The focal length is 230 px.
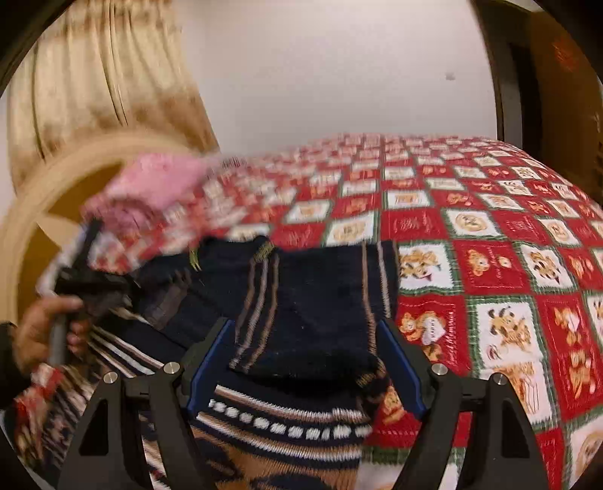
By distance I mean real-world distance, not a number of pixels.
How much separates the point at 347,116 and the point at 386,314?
5.957 ft

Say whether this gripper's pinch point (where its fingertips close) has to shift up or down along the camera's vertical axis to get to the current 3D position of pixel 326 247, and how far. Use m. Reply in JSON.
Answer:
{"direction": "up", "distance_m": 0.050}

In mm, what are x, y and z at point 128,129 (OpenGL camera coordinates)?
(-1011, 746, -888)

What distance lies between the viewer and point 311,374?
0.158m

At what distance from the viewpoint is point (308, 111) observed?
1.548 metres

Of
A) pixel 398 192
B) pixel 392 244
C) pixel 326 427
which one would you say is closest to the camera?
pixel 326 427

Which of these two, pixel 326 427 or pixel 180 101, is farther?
pixel 180 101

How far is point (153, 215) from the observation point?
2.350 ft

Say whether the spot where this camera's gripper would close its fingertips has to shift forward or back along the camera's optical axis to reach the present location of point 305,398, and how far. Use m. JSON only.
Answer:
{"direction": "forward", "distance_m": 0.022}

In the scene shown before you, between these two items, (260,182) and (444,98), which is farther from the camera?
(444,98)

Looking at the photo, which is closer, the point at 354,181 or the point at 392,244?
the point at 392,244

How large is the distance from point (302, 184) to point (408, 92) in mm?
1590

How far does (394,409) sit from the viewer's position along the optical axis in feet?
0.428

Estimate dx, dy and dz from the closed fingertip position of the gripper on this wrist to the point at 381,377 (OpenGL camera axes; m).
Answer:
(0.050, -0.042, -0.004)

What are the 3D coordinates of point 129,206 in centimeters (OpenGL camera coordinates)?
(-66.4, 19.8, -68.0)

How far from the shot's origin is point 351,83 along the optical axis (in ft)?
4.518

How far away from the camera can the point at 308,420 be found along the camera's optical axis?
13.6 centimetres

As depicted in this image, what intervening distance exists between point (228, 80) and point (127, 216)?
4.880ft

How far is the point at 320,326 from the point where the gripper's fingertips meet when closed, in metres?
0.070

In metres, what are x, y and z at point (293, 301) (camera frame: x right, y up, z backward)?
(-0.011, -0.043, -0.235)

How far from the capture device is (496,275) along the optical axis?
192mm

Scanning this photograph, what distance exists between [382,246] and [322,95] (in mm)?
1740

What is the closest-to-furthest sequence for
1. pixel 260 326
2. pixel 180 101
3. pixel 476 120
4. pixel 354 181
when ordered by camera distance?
pixel 260 326, pixel 354 181, pixel 180 101, pixel 476 120

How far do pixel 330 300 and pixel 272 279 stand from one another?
0.087 meters

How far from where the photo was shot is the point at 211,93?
1441mm

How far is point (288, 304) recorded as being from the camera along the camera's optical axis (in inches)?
9.20

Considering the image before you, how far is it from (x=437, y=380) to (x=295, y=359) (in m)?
0.131
